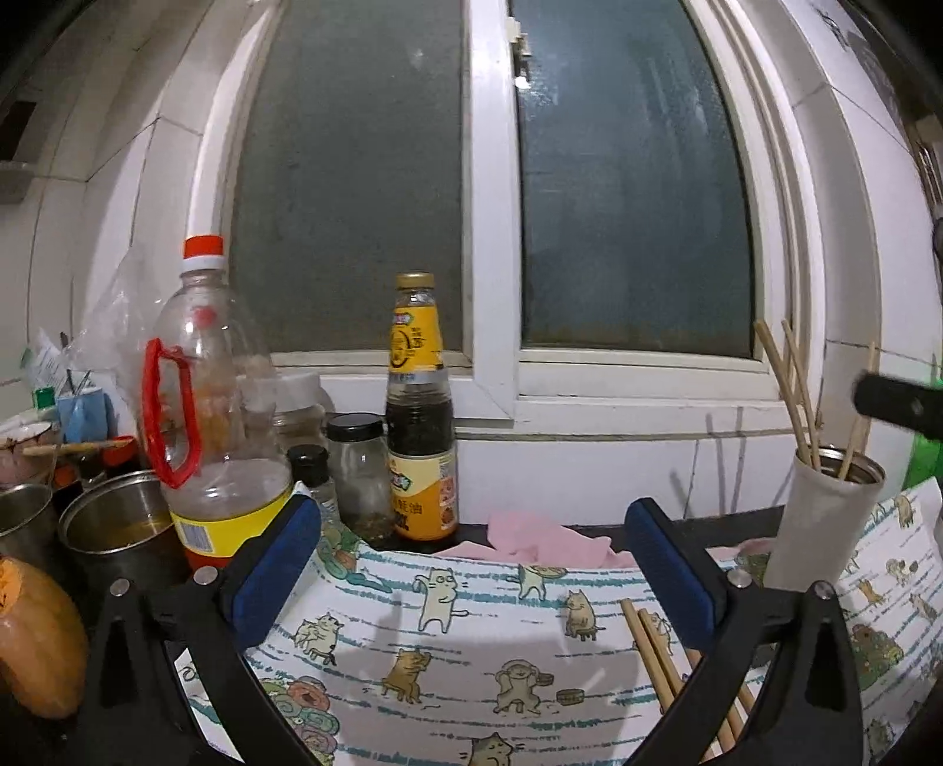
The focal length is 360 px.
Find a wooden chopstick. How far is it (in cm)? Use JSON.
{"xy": [761, 325], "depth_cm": 17.7}
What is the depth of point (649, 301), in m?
0.396
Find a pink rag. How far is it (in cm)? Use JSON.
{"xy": [518, 535], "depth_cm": 30.3}
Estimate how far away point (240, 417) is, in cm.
21.2
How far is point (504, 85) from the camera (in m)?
0.273
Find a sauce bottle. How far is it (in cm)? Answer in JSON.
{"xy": [420, 426], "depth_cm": 29.8}
